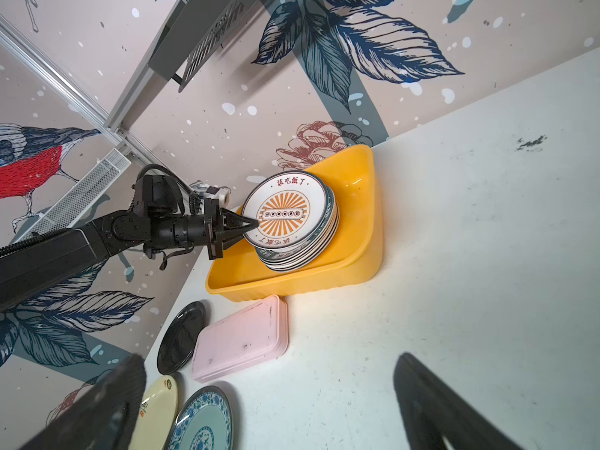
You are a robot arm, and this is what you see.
Compared with the fingertips, the pink box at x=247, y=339 sits off to the side by 33 mm to the left.
The forward offset of the teal plate at x=202, y=425 from the gripper's fingertips along the approach axis is 154 mm.
The gap from the gripper tips to the yellow plastic bin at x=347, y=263 is around 233 mm.
To aim the arm at the teal plate at x=202, y=425, jog it 102 mm to the left and 351 mm down.
